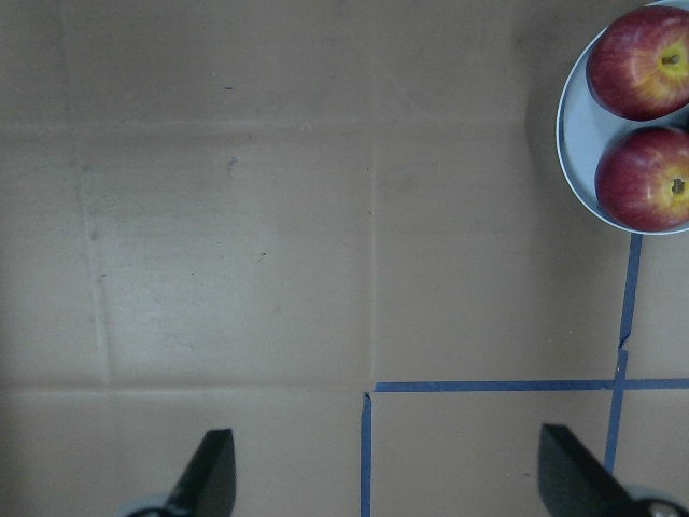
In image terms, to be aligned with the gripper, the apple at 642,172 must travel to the left.
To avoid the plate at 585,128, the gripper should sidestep left.
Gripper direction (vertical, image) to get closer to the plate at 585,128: up.
